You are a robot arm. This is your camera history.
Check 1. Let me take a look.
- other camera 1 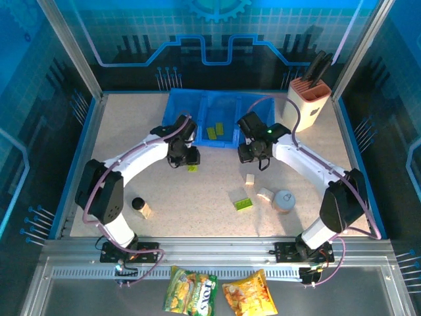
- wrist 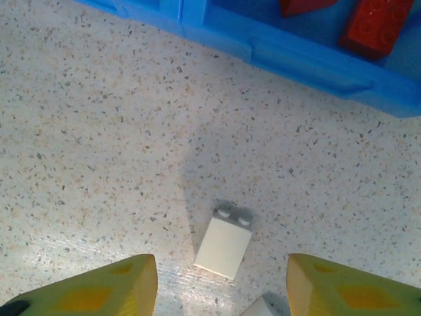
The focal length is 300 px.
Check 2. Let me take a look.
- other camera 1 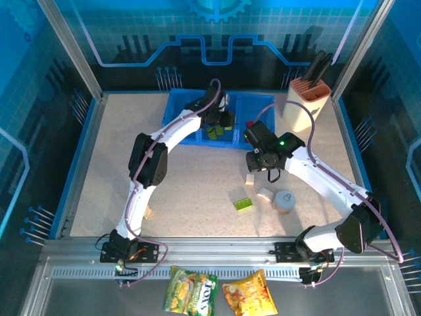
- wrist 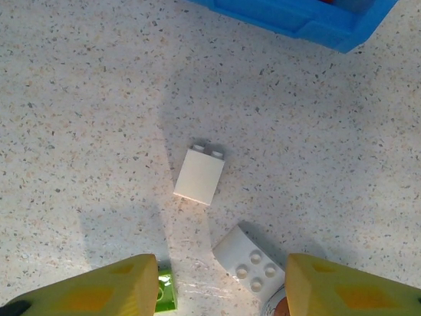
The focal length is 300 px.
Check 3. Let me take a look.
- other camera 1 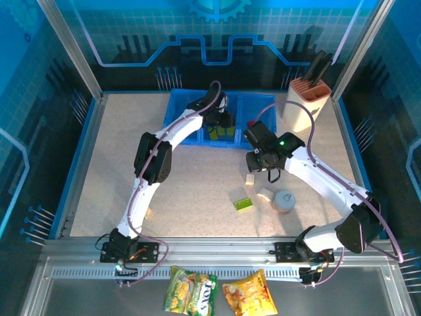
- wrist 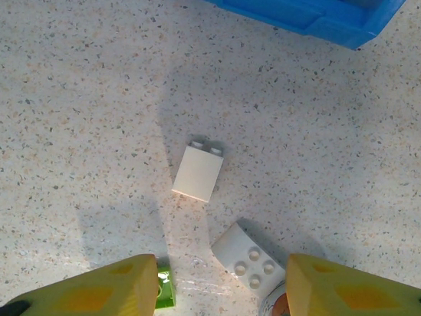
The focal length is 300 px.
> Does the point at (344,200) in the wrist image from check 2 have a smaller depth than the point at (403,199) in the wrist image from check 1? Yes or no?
no
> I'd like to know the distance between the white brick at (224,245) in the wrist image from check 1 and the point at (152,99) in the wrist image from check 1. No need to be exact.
12 cm
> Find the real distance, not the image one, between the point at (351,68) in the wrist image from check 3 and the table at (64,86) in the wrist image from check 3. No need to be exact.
24 cm
